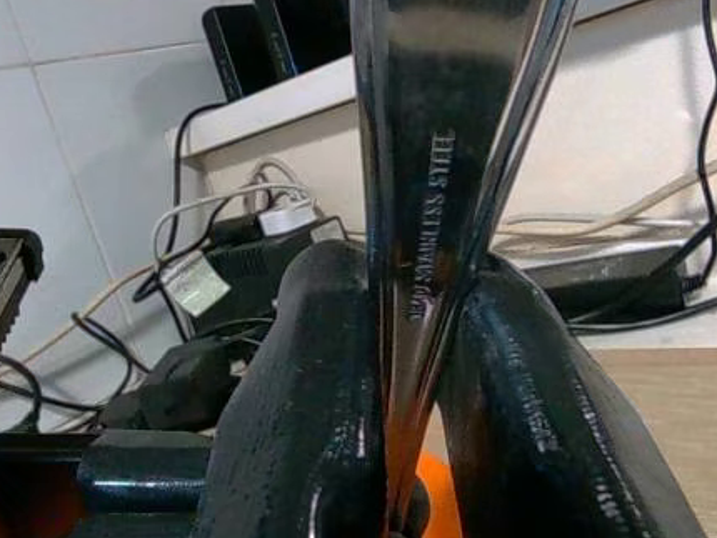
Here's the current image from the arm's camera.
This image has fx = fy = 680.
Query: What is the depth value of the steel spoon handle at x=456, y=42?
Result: 6cm
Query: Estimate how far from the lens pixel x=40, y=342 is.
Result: 64cm
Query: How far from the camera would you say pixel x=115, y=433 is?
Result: 12cm
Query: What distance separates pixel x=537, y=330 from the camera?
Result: 7cm
